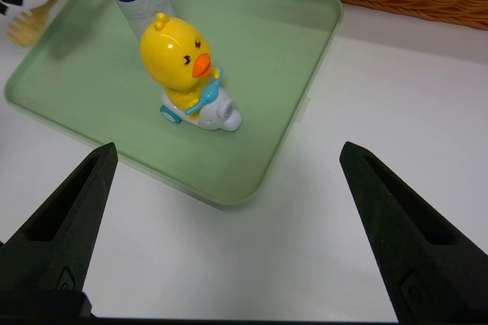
the duck real width	6.9cm.
the duck camera distance	21.9cm.
depth at the orange basket	28.3cm.
